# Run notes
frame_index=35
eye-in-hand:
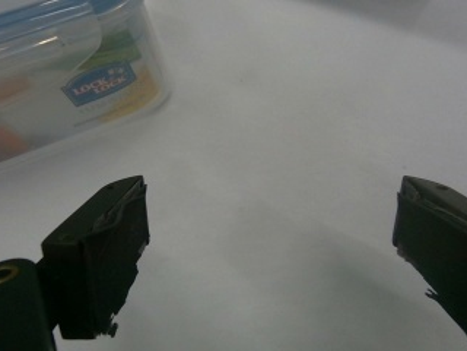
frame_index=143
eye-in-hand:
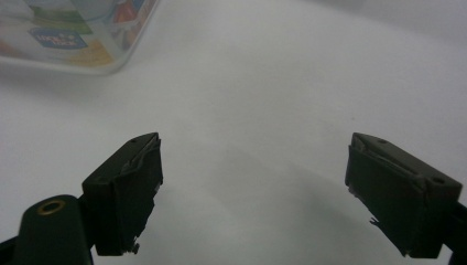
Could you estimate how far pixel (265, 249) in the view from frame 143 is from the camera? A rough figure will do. ~5 inches
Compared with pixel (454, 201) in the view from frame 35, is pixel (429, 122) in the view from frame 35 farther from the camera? Yep
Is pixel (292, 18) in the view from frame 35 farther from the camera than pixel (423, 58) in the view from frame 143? Yep
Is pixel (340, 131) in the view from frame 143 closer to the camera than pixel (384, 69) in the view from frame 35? Yep
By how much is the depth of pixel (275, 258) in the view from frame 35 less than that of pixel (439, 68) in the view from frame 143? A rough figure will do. 1 inch
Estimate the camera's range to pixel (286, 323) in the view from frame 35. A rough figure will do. ~5 inches
